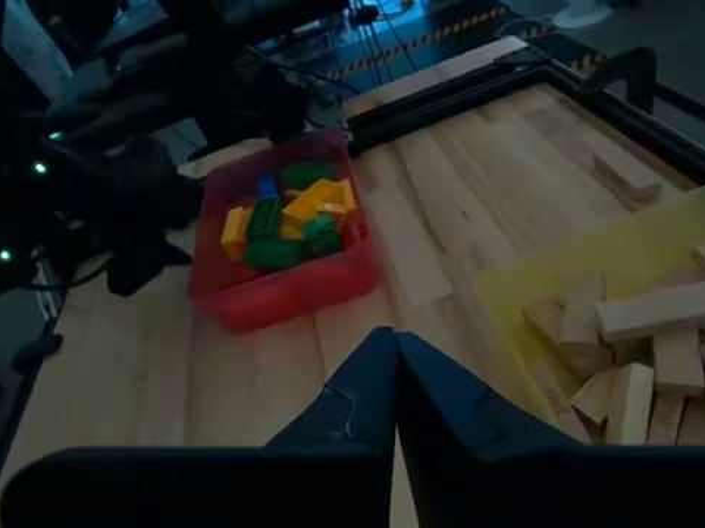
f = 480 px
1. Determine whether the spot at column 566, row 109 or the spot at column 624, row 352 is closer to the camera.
the spot at column 624, row 352
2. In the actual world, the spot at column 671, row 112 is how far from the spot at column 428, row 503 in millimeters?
2281 mm
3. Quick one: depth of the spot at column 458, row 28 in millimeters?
3243 mm
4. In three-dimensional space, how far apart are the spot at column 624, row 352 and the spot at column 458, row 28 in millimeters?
3405 mm
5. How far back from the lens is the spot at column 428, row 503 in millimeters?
77 mm
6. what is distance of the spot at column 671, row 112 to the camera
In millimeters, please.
1875 mm
